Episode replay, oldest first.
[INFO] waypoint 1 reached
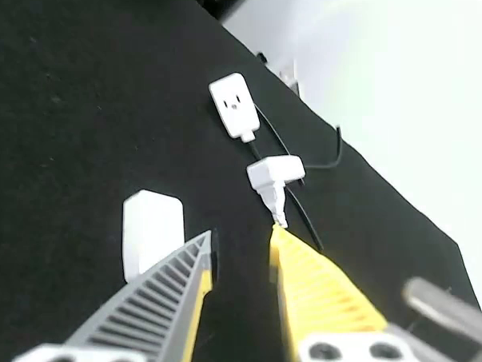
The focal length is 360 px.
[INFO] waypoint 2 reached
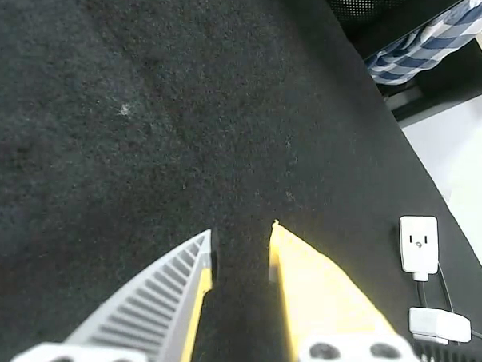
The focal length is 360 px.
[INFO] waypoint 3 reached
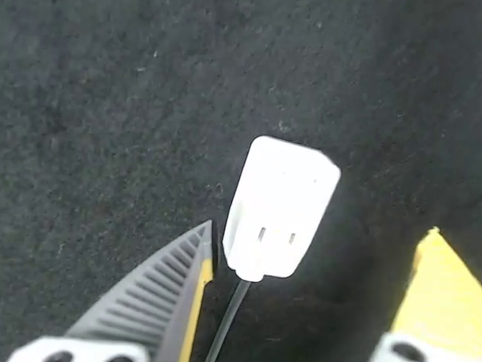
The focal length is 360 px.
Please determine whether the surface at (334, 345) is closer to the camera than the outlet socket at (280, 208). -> Nope.
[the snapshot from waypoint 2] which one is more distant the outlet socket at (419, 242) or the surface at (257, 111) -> outlet socket at (419, 242)
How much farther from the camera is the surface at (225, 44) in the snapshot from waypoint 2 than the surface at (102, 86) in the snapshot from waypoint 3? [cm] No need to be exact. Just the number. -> 13
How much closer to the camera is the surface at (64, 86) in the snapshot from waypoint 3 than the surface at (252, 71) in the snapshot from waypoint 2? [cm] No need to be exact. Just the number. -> 14
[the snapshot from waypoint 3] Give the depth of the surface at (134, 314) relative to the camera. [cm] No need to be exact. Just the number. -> 9
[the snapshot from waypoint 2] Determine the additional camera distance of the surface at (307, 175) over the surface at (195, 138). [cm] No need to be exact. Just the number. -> 6
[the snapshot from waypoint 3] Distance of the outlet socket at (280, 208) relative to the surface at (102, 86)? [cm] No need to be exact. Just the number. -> 7
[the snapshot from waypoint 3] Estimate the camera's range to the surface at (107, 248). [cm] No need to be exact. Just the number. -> 14
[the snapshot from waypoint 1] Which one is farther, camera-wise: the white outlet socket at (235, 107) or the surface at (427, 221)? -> surface at (427, 221)
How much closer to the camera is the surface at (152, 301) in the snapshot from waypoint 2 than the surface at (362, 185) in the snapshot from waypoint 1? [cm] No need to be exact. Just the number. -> 40
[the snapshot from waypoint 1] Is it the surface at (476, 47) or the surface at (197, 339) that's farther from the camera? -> surface at (476, 47)
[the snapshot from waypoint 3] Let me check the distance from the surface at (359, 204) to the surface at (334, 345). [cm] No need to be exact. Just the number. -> 7
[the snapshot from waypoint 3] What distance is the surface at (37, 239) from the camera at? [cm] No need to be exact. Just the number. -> 14
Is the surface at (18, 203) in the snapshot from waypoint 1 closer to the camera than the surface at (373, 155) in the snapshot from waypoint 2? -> Yep.
